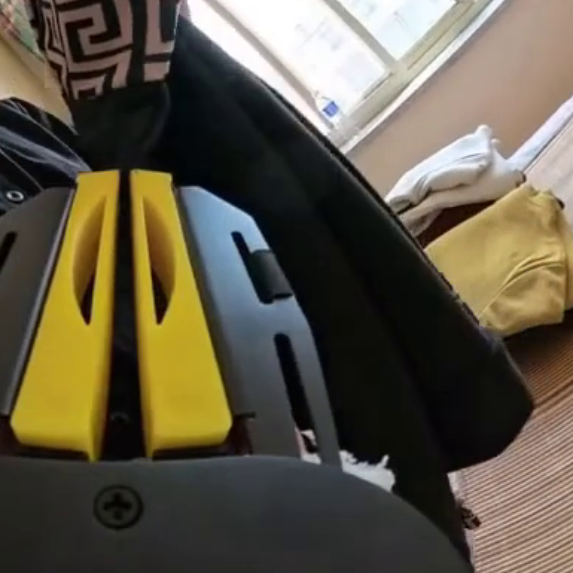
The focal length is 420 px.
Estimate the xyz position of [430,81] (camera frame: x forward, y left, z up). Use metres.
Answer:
(1.484, -0.593, 0.714)

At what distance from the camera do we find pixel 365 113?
1652 millimetres

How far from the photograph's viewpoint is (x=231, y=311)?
0.271ft

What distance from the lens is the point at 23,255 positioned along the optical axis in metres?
0.075

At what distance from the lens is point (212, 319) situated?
81mm

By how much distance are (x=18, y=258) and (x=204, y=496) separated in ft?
0.195

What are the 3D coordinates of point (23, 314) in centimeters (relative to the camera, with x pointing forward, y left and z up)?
(6.7, 4.7, -0.7)

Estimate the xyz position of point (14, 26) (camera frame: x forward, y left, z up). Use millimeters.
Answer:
(1330, 1147, 1151)

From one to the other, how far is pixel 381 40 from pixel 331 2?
25.4cm

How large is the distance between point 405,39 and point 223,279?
179.3cm

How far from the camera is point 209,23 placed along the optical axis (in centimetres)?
152.9

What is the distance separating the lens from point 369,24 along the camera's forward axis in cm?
150.8

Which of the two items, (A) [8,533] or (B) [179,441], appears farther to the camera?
(B) [179,441]

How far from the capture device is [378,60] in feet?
5.164

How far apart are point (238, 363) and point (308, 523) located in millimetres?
30

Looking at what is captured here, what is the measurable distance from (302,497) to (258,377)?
0.024 m

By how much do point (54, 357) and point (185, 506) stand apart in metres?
0.034

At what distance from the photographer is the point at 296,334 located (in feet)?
0.279

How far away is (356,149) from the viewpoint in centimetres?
167.9
